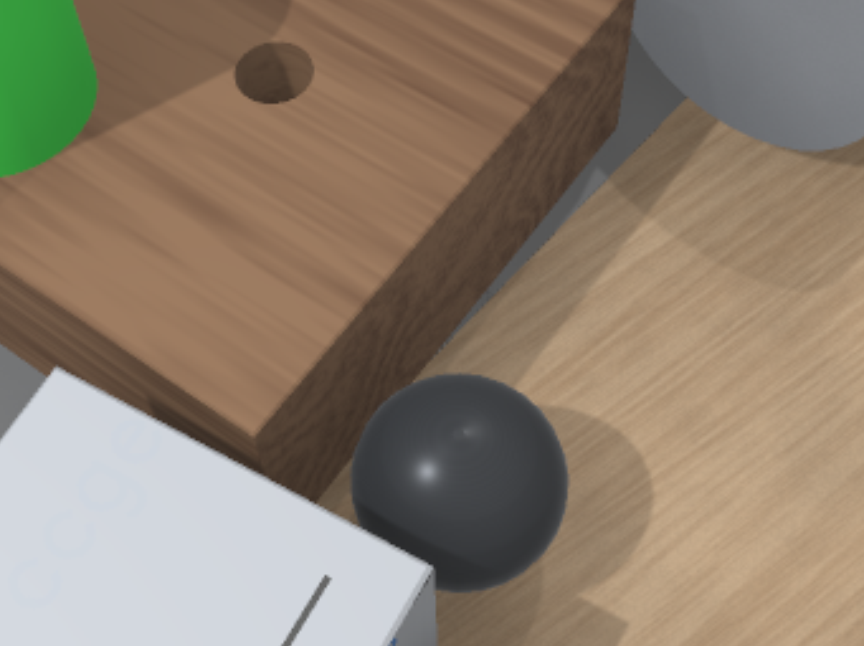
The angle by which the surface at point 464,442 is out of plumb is 84°.
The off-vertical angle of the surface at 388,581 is 90°.
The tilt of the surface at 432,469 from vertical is 68°.
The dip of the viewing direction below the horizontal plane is 60°.
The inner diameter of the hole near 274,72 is 1.6 cm.
